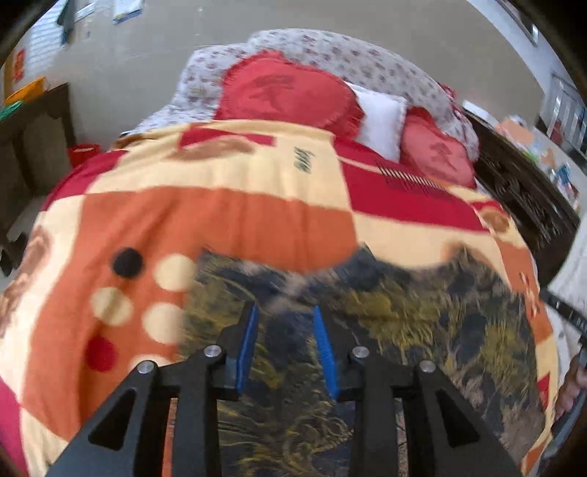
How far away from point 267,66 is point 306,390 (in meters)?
0.754

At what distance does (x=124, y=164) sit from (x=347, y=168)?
0.319 meters

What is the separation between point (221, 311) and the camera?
152mm

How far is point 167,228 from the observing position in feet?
0.611

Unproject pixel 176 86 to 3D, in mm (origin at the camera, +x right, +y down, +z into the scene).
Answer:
(-530, -813, 795)

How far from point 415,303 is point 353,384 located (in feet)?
0.514

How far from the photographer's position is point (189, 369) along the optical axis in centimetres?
6.3

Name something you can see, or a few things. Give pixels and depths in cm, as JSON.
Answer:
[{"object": "small dark garment", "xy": [422, 323], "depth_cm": 17.5}]

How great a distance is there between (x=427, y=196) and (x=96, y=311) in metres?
0.434

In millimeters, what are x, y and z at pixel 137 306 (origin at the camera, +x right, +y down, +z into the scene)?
(-116, 44, 147)

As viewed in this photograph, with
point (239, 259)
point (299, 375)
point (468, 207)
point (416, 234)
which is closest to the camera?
point (299, 375)

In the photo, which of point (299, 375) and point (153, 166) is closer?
point (299, 375)

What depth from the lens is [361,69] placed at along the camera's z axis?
57.1 centimetres

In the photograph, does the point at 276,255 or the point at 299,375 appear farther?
the point at 276,255

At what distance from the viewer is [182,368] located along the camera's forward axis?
2.68 inches

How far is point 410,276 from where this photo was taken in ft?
0.628

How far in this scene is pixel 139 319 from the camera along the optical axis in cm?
14.3

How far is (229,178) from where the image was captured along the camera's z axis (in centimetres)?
22.4
